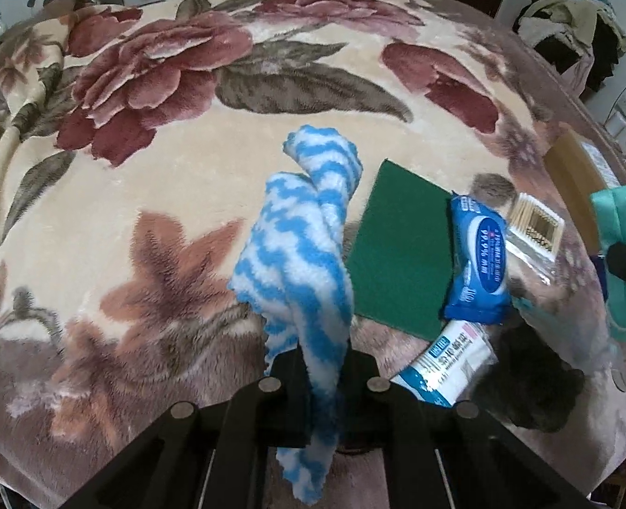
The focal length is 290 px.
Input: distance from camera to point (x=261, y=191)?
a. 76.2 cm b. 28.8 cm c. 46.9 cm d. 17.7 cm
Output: b.
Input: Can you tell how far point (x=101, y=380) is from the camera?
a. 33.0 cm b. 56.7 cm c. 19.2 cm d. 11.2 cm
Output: c.
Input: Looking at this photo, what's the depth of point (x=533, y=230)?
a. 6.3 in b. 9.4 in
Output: b.
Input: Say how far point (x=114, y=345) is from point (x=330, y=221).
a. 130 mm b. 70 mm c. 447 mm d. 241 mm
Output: d.
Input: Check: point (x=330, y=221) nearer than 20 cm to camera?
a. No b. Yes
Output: b.
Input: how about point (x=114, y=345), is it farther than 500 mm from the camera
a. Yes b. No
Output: b.
